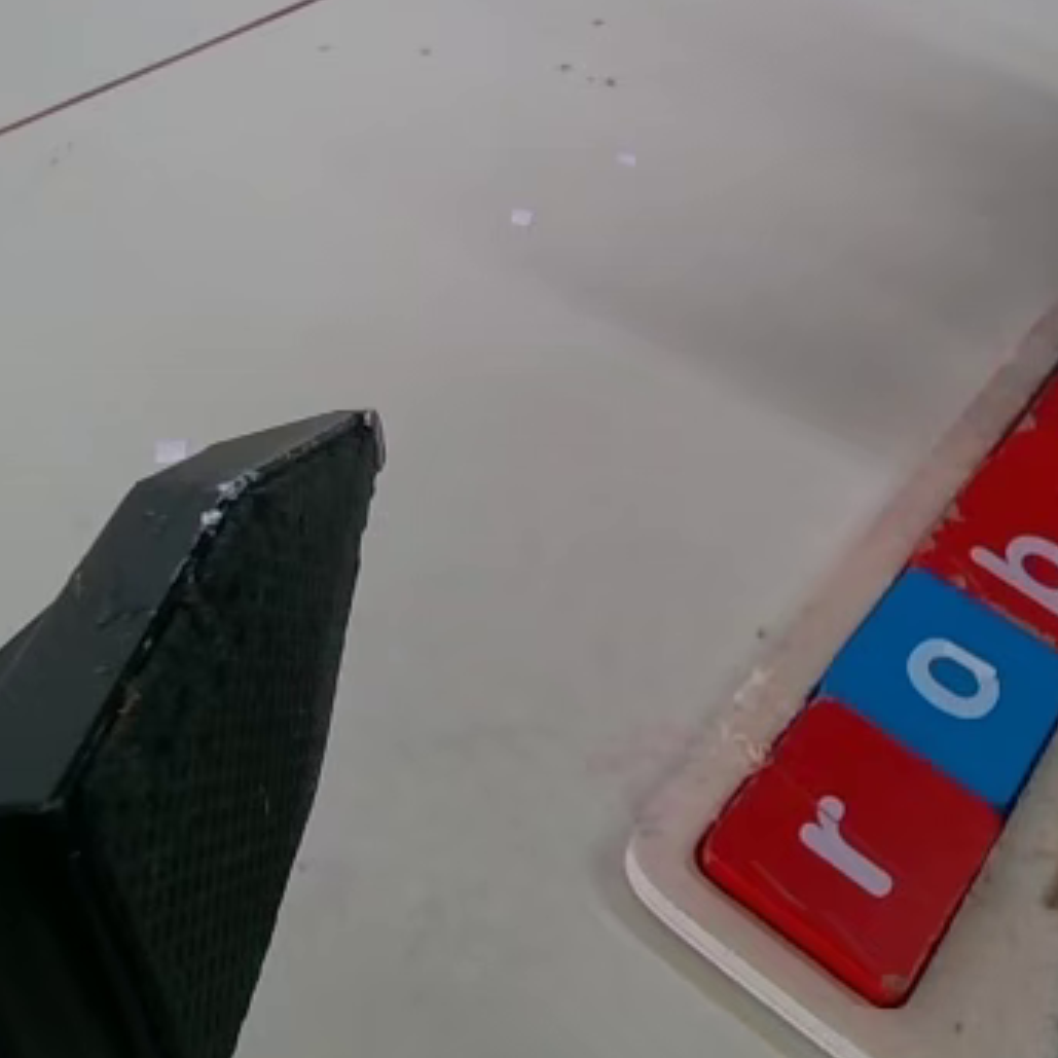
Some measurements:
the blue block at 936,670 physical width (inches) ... 1.2
